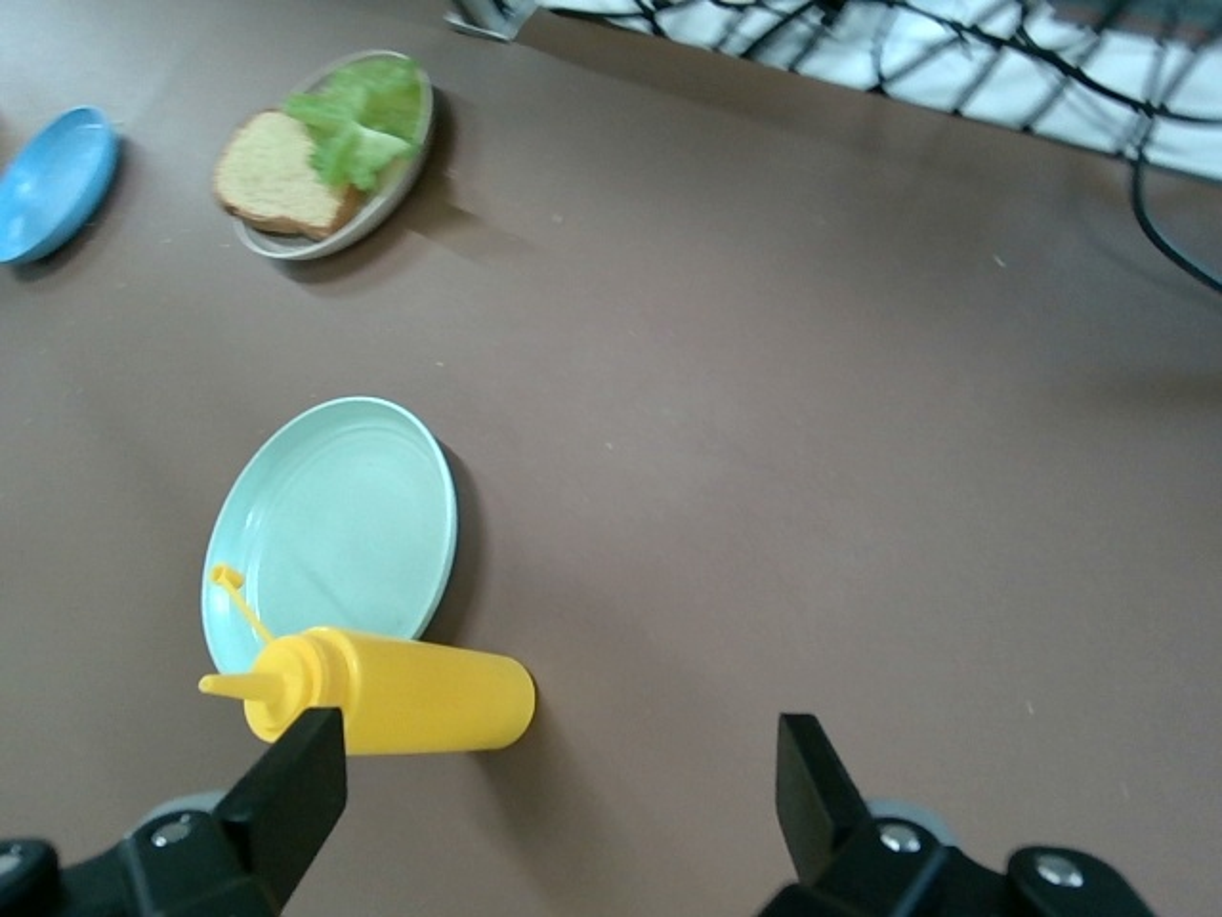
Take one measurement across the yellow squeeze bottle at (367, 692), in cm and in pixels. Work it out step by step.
Real span ≈ 4.5 cm
Endpoints: (358, 754), (377, 637)
Span in the image = √((377 - 358)² + (754 - 637)²) = 119 px
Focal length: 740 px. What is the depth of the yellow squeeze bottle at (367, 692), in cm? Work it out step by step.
Depth = focal length × real span / span in the image = 740 × 4.5 / 119 = 28.0 cm
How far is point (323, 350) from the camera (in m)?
0.548
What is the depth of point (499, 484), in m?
0.441
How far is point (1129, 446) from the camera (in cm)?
31.3
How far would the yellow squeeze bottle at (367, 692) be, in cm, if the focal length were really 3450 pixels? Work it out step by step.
Depth = focal length × real span / span in the image = 3450 × 4.5 / 119 = 130.5 cm
